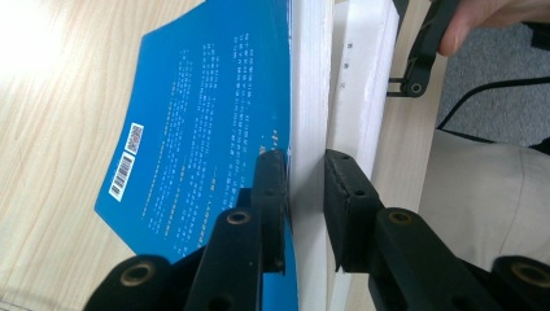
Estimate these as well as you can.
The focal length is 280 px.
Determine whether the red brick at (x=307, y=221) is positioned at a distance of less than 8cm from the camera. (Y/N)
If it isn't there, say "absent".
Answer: absent
